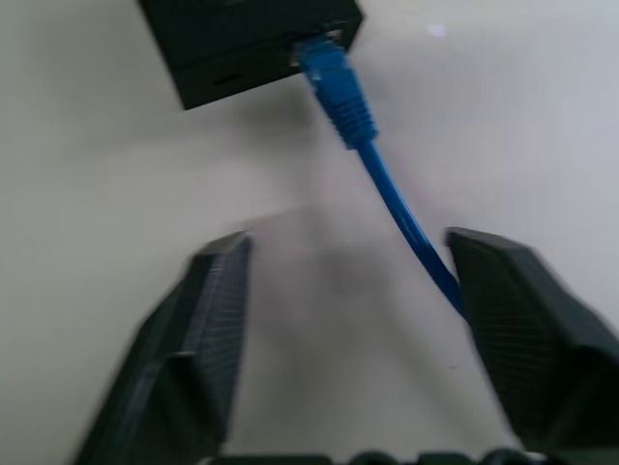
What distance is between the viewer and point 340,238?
11.0cm

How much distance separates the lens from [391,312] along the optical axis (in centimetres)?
10.5

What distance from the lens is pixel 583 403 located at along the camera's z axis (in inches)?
2.49

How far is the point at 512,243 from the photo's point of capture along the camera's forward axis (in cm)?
7.9

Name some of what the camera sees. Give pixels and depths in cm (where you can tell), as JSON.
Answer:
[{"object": "blue Ethernet cable", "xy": [340, 88]}, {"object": "box", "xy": [243, 40], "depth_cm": 9.5}]

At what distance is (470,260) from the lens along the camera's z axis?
88mm

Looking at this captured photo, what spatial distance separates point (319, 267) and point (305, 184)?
0.082 feet

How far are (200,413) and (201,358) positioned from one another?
0.039 ft

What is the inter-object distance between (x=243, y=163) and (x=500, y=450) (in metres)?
0.090

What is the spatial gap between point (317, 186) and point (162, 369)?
2.72 inches

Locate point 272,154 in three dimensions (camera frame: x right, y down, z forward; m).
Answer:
(-0.010, -0.023, 0.114)

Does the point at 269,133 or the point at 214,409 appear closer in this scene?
the point at 214,409

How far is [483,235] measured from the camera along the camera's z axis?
89 mm

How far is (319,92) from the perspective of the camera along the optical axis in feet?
0.325

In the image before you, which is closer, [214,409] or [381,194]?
[214,409]

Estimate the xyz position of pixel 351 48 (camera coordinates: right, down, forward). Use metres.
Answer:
(0.014, -0.054, 0.112)

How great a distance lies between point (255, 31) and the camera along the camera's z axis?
0.095 meters
